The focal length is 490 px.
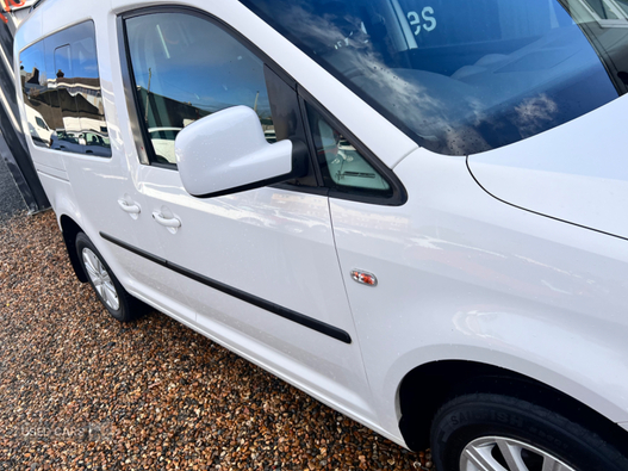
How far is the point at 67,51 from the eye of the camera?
96.3 inches

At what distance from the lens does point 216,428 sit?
7.69ft

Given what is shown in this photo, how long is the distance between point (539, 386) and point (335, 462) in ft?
3.67

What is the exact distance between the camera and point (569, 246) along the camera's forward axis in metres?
1.03

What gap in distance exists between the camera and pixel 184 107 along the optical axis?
1.84 meters

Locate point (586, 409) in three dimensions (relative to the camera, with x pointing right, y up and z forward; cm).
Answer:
(61, -39, 113)

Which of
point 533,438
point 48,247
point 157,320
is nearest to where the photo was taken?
point 533,438

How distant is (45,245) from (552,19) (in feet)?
17.3

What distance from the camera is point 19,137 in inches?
233

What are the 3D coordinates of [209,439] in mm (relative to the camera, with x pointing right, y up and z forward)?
(-486, -943, 2295)

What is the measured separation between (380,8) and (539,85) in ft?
1.71

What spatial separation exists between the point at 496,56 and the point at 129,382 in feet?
8.22

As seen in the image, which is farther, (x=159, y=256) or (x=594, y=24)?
(x=159, y=256)

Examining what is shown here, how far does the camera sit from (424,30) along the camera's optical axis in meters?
1.50

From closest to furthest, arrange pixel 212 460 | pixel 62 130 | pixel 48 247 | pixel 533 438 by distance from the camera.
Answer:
pixel 533 438 < pixel 212 460 < pixel 62 130 < pixel 48 247

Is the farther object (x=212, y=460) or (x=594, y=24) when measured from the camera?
(x=212, y=460)

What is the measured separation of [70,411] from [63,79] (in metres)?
1.80

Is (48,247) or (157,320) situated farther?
(48,247)

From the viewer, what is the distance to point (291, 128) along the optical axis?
145 centimetres

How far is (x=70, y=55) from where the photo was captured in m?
2.41

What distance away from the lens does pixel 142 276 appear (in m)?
2.56

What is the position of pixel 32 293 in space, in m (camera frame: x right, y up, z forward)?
(-2.44, -0.51, 4.25)

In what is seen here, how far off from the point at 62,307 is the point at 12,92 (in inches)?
130
